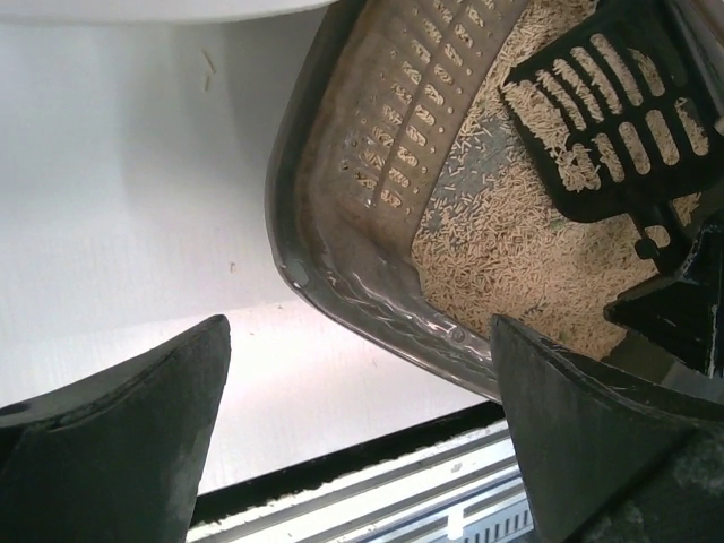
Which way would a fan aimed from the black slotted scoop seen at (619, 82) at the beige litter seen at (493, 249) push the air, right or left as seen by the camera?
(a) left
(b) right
a

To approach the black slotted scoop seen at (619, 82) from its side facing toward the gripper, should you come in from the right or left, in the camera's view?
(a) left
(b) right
a

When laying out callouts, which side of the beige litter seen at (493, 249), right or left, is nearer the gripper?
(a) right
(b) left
b

